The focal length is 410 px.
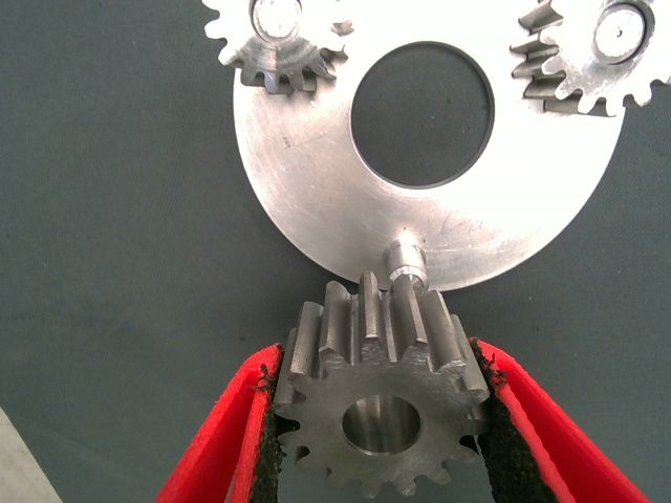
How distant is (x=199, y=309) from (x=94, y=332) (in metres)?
0.06

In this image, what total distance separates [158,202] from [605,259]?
0.600 ft

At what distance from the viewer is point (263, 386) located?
7.6 cm

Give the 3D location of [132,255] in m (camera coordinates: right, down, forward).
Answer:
(-0.091, -0.002, 0.179)

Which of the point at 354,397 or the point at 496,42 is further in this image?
the point at 496,42

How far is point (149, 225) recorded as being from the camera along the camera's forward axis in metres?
0.17

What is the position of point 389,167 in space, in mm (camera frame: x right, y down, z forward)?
(19, -35, 154)

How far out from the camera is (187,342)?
0.634 ft

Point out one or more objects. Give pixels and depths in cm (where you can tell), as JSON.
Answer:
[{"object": "silvery planetary gear", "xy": [375, 403]}, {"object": "shiny round disc", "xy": [315, 157], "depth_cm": 15.1}]

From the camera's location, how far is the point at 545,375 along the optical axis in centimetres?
18.1

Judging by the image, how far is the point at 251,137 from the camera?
150 mm

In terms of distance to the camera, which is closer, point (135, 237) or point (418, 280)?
point (418, 280)

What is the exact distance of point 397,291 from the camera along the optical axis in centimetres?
8.7

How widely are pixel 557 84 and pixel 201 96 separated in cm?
11.9

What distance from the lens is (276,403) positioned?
76 millimetres

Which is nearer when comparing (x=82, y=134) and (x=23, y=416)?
(x=82, y=134)

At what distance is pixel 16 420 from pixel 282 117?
0.23 m

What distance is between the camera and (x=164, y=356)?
0.649 feet
